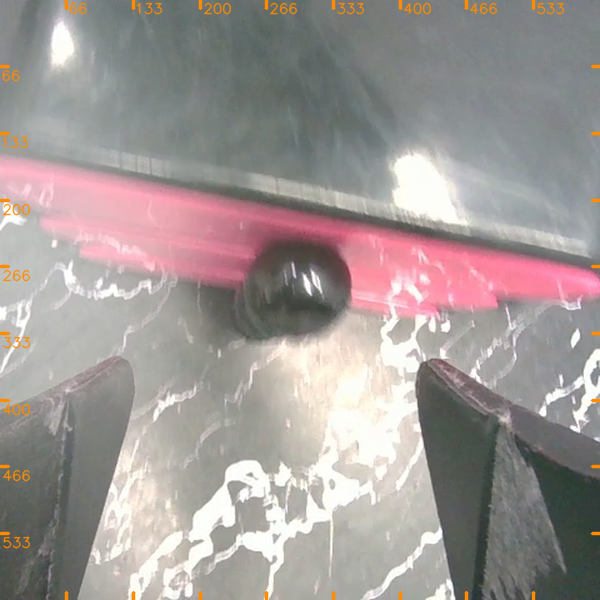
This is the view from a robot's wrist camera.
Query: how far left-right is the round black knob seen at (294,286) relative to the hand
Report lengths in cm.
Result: 0.7 centimeters right
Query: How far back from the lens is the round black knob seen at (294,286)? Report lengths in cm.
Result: approximately 14.5 centimeters
